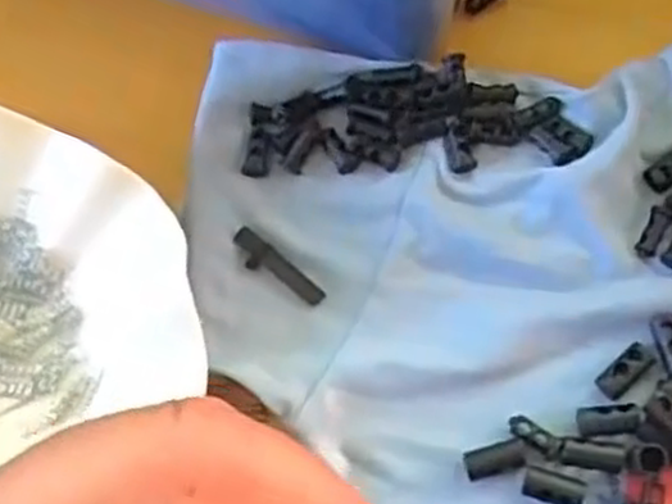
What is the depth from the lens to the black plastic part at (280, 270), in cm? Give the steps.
Edge pixels: (234, 235), (320, 303)
True span across the view ≈ 3.5 cm
Apparent span = √((320 - 234)² + (303 - 235)²) = 110 px
Focal length ≈ 940 px
Distance = focal length × true span / apparent span = 940 × 3.5 / 110 = 29.9 cm
